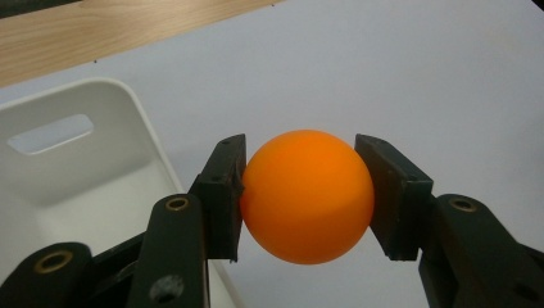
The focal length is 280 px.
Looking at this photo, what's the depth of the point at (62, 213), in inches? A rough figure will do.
8
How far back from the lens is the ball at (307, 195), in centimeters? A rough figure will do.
8
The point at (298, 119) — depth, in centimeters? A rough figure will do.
28
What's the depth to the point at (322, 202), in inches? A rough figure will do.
3
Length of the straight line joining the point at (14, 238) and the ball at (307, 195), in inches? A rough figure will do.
8
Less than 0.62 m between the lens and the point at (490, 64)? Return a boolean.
True
